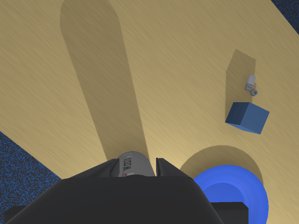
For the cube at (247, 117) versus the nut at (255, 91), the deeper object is the nut.
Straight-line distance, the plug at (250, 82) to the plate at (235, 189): 9 inches.
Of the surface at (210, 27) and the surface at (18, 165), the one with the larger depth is the surface at (18, 165).
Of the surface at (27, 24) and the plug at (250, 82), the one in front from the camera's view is the surface at (27, 24).
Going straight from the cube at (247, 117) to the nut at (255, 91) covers 3 inches.
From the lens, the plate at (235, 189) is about 13 inches away.
